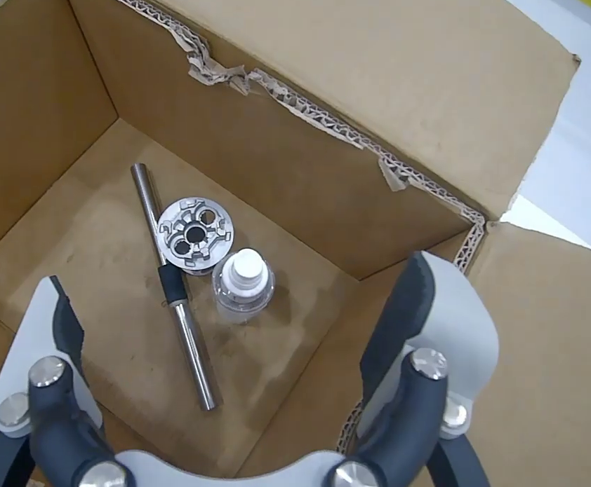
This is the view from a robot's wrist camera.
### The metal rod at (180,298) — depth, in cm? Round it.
It's about 27 cm away.

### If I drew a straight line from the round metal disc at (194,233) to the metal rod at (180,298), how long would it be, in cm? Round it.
roughly 6 cm

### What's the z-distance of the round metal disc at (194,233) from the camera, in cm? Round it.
Somewhere near 25 cm.

